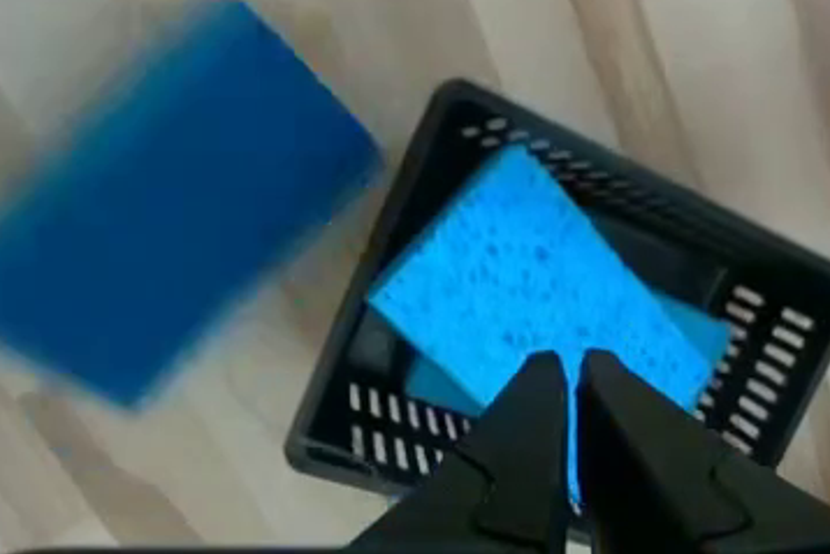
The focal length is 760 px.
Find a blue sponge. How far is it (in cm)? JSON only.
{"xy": [221, 158], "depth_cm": 23.0}
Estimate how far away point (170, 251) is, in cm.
23.3
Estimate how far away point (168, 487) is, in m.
0.265
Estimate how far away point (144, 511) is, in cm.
26.5
